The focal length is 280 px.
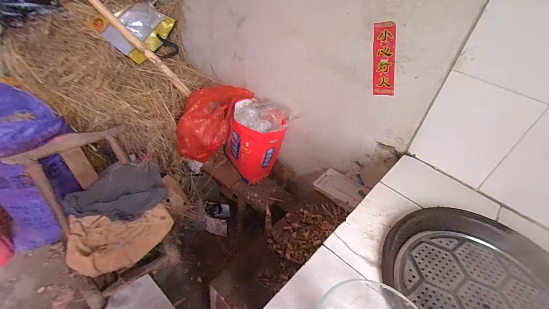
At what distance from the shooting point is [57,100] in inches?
54.86

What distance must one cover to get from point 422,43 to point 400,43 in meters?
0.07

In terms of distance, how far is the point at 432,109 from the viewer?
3.207 feet

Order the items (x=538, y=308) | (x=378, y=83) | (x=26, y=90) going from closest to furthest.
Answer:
(x=538, y=308)
(x=378, y=83)
(x=26, y=90)

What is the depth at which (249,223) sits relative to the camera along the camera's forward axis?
1.63 m

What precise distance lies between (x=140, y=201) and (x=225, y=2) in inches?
44.31

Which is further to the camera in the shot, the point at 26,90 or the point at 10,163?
the point at 26,90

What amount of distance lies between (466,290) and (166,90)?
5.332 ft

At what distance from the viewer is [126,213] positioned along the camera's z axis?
1.39 metres

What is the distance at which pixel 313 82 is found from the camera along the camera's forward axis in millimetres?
1298

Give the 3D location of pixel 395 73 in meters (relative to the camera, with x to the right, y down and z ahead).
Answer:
(0.438, -0.292, 1.001)

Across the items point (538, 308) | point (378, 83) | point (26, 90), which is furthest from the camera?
point (26, 90)

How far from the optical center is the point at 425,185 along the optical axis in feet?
3.19

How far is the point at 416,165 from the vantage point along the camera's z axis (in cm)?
101.6

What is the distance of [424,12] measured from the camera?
2.857 feet

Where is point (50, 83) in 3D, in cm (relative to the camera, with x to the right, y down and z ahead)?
(-107.8, -34.0, 133.3)

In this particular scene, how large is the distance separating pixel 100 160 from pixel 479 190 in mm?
1916

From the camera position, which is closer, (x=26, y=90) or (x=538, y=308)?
(x=538, y=308)

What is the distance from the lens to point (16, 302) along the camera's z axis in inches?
57.66

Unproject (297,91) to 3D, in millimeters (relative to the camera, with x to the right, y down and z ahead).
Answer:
(115, -319, 1395)

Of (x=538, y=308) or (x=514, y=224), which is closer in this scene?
(x=538, y=308)

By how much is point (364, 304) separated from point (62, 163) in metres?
1.38

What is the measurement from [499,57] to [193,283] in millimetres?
1650
